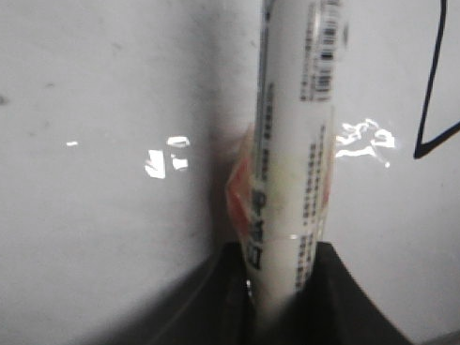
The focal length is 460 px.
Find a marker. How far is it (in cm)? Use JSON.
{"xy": [303, 25], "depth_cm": 8.4}
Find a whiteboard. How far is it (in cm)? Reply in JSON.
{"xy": [118, 52], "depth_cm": 10.9}
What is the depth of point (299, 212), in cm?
9.6
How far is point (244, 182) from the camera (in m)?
0.113
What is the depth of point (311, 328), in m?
0.098
